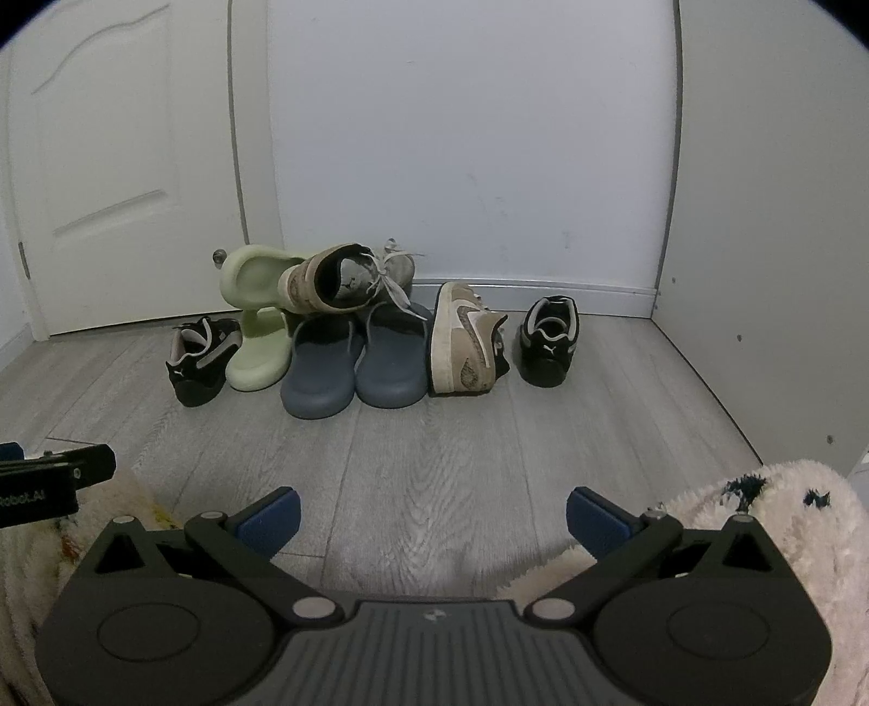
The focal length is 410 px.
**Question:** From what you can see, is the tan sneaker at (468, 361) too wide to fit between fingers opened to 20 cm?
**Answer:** no

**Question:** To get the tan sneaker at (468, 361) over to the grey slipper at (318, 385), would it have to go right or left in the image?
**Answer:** left

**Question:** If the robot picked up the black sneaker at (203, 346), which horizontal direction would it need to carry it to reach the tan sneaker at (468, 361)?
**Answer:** right

